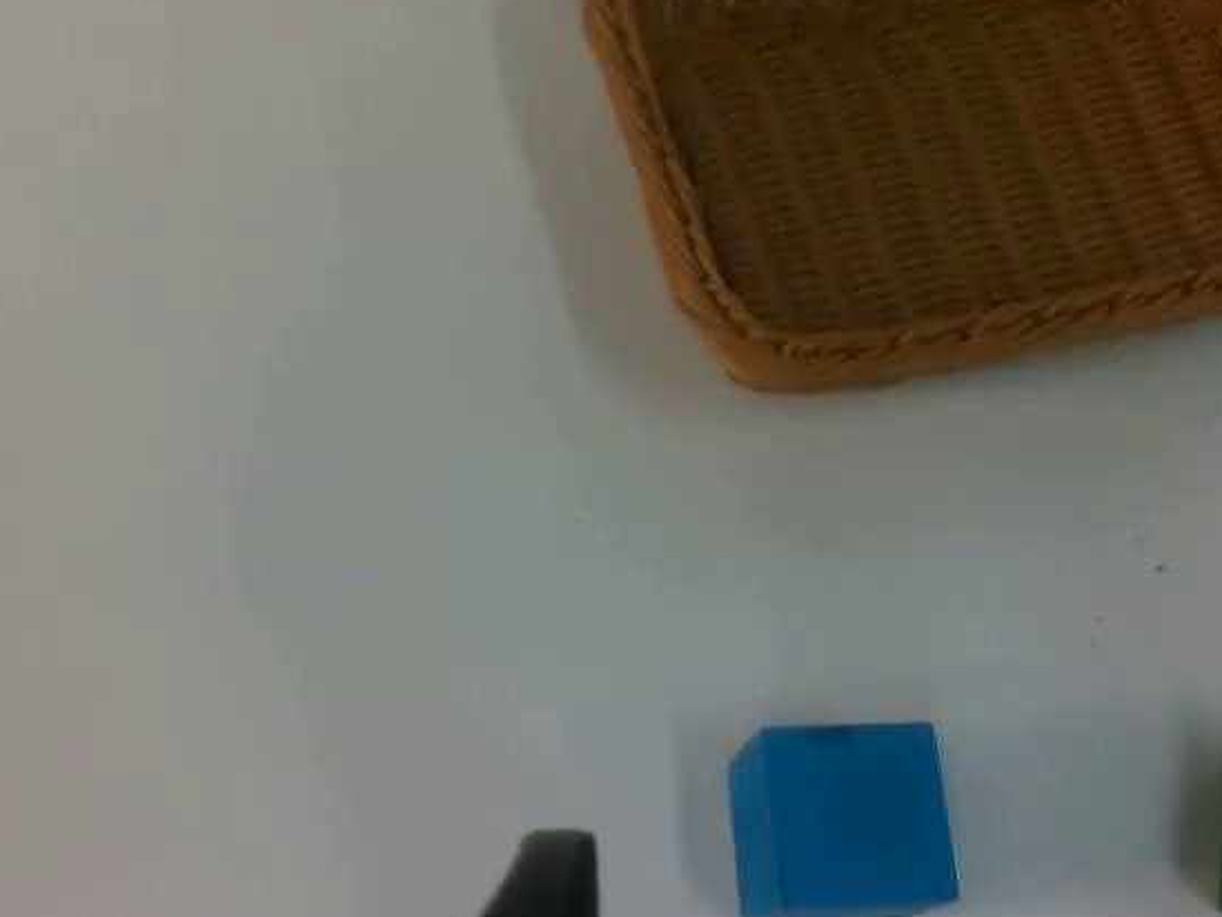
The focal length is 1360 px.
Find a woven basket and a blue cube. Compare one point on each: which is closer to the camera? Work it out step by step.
Woven basket: at (902, 183), depth ~ 49.5 cm
Blue cube: at (838, 806), depth ~ 36.7 cm
Comparison: 36.7 < 49.5
Closer to the camera: blue cube
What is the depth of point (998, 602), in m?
0.449
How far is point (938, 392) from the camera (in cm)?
47.6
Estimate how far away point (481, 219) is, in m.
0.479
